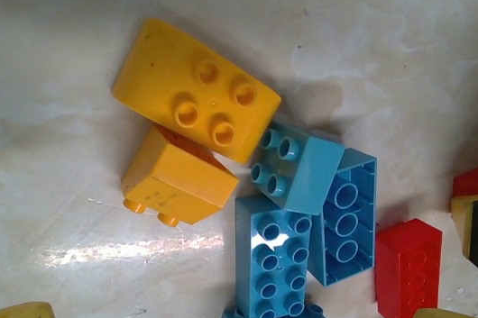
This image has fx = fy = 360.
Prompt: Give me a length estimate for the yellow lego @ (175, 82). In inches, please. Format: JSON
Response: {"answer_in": 2.3}

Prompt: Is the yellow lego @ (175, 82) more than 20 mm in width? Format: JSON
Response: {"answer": true}

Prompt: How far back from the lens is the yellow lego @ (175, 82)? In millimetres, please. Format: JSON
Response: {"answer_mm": 124}

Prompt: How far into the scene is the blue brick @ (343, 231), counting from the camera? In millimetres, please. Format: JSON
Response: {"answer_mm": 176}

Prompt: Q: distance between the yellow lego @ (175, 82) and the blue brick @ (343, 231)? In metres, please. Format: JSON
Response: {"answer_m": 0.108}

